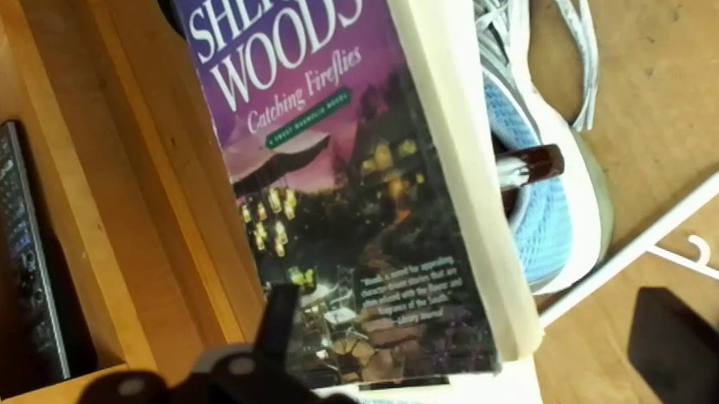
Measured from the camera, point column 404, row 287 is 0.191 m away.
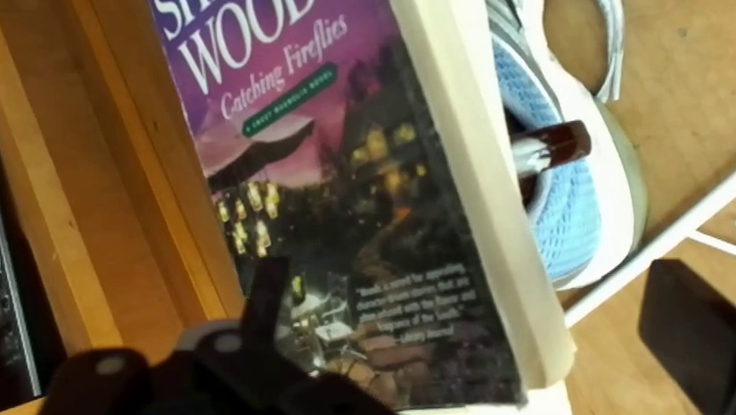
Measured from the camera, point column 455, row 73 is 0.161 m away.
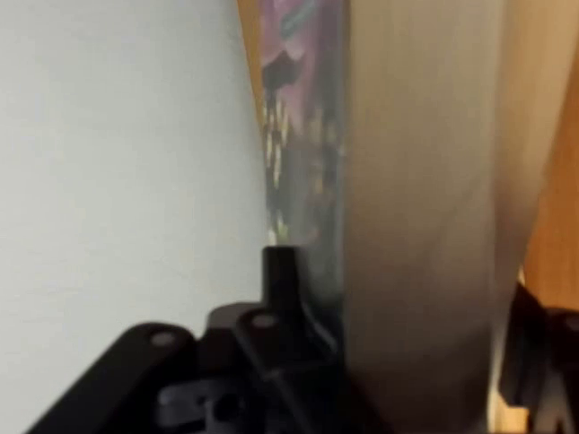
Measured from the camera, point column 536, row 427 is 0.118 m away.
